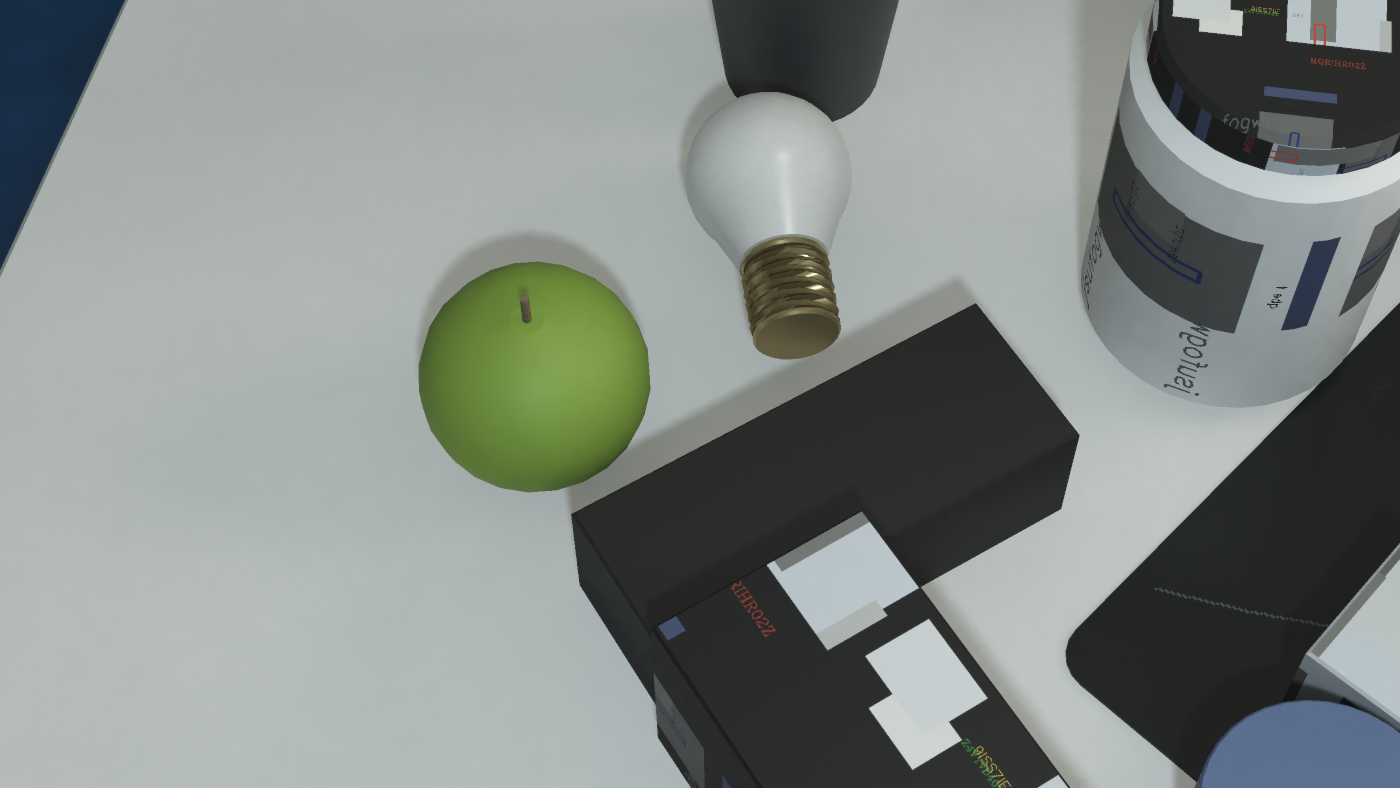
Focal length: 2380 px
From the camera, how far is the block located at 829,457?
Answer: 62.5 centimetres.
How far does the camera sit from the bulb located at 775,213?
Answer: 67.0 centimetres.
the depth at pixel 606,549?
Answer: 61.2 centimetres.
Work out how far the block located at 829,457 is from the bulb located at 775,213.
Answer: 8.2 centimetres.
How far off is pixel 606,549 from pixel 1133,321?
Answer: 16.4 centimetres.
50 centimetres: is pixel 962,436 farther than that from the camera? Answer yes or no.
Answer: Yes.
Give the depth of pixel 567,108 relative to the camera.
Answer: 74.0 centimetres.
